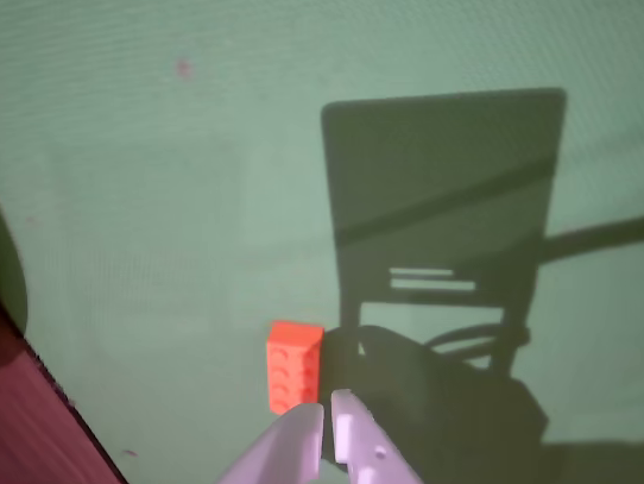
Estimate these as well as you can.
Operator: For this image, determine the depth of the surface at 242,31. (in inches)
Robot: Estimated at 4.2 inches.
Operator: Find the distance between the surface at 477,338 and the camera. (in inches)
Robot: 5.6 inches.
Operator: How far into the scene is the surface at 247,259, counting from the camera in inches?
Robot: 5.5 inches from the camera.
